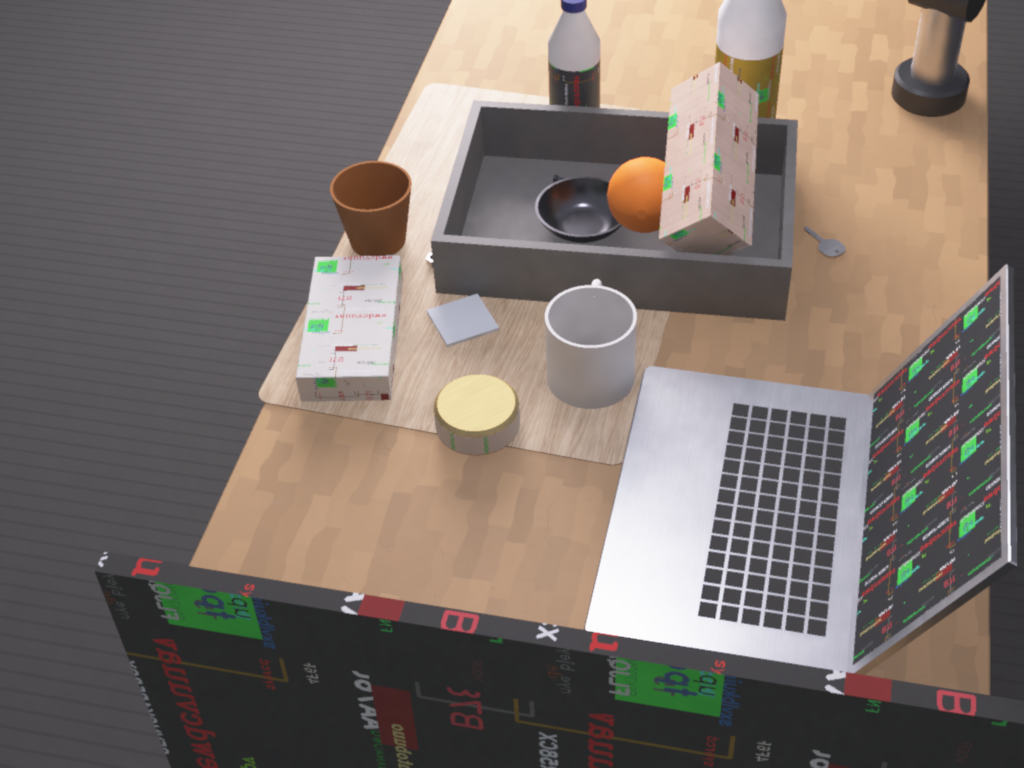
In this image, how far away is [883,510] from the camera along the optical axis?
132.7 centimetres

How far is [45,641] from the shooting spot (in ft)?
6.72

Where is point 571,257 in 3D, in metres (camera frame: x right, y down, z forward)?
(0.063, -0.133, 1.558)

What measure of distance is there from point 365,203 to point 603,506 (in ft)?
1.65

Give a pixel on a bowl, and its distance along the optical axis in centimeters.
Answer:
(577, 209), 170.8 centimeters

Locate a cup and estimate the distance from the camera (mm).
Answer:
[370, 194], 1689 mm

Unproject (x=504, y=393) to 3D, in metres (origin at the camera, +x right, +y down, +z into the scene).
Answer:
(-0.007, 0.009, 1.465)

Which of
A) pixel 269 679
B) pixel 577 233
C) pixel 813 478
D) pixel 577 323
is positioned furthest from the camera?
pixel 577 233

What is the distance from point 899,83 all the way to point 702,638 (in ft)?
2.82

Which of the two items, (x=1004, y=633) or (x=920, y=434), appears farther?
(x=1004, y=633)

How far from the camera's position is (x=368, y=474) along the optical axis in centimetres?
144.6

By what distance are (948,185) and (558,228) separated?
1.517ft

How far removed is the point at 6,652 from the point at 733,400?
1.13m

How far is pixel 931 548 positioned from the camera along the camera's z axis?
1214 mm

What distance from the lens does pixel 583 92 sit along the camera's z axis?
1.73 m

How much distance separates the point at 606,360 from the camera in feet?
4.75

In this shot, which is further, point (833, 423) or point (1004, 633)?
point (1004, 633)

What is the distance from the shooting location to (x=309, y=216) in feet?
8.81

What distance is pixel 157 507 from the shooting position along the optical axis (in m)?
2.21
